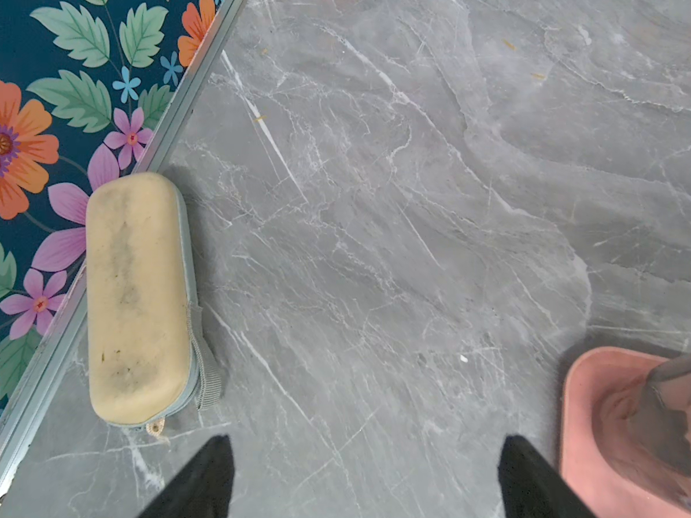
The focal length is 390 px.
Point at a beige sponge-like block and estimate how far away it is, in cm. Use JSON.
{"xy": [139, 338], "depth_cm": 26.3}
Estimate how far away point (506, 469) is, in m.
0.090
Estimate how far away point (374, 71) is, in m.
0.396
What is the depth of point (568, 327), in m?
0.288
